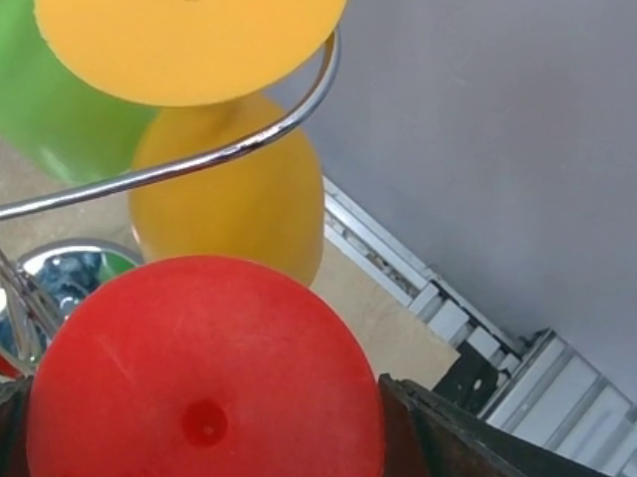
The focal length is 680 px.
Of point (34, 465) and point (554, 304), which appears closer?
point (34, 465)

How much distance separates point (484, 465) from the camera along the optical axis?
9.5cm

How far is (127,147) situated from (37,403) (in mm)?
168

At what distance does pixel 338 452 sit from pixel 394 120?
1.089 feet

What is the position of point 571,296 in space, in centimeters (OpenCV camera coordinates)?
(15.9, 3.7, 45.6)

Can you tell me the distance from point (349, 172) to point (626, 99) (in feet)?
0.810

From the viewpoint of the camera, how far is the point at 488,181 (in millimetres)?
418

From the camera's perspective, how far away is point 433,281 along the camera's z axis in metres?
0.533

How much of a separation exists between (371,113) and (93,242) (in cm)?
20.9

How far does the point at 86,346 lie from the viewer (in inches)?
4.83

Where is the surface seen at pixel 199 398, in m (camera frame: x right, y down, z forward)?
(-0.022, 0.030, 0.122)

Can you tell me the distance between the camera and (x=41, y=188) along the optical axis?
0.479m

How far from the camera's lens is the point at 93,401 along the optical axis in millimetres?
120

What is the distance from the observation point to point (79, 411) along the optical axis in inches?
4.70

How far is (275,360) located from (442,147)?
0.317 meters

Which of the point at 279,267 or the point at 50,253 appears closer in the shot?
the point at 279,267

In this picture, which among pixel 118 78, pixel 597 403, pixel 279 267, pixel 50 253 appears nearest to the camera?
pixel 118 78

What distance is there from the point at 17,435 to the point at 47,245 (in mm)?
363

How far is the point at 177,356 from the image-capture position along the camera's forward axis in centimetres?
12.4

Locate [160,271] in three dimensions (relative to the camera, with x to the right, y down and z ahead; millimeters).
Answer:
(-31, 7, 129)

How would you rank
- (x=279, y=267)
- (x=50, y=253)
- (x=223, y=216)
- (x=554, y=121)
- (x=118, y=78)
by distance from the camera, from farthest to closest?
(x=50, y=253)
(x=554, y=121)
(x=279, y=267)
(x=223, y=216)
(x=118, y=78)

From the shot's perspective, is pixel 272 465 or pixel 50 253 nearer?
pixel 272 465

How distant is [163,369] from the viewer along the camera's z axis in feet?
0.402
